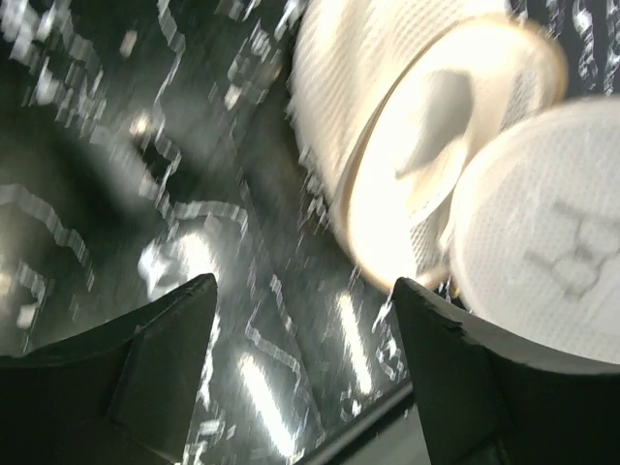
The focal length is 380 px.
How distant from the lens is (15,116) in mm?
143

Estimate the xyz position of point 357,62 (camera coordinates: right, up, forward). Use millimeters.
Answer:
(21, 78, 168)

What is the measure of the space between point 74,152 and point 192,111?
0.175 ft

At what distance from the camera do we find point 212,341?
0.712 ft

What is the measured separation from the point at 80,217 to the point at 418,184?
0.182 metres

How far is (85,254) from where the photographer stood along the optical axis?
170 millimetres

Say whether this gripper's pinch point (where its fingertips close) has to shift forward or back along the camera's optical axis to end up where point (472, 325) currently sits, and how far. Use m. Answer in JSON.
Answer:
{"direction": "back", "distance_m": 0.055}

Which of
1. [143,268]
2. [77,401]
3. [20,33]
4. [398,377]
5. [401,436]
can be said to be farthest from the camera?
[401,436]

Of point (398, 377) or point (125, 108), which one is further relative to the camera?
point (398, 377)

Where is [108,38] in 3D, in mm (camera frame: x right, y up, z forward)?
(-83, 80, 152)

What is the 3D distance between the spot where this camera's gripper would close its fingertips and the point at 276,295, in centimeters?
8.7

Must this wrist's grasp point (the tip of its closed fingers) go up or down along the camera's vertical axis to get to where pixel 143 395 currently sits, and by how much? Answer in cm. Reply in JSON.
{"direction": "down", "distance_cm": 1.8}

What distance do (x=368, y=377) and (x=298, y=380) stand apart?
0.227 feet

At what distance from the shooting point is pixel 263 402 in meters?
0.250

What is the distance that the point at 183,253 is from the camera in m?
0.194

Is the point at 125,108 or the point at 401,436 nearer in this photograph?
the point at 125,108

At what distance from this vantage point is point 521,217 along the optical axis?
21.7 cm

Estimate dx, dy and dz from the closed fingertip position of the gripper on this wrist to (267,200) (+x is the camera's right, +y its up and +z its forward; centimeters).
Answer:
(-2.2, 3.9, 6.1)

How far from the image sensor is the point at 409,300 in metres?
0.130

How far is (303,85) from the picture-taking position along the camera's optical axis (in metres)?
0.180

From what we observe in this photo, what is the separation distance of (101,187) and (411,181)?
0.559 ft

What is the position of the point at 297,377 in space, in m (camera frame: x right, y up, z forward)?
(-0.009, -0.097, 0.260)

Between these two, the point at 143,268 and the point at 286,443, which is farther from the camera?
the point at 286,443

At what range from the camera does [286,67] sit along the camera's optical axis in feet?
0.637

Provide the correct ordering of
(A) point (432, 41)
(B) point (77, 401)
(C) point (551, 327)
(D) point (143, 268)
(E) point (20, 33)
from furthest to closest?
(C) point (551, 327)
(D) point (143, 268)
(A) point (432, 41)
(E) point (20, 33)
(B) point (77, 401)

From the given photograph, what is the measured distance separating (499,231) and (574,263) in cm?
4.2

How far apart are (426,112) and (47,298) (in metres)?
0.224
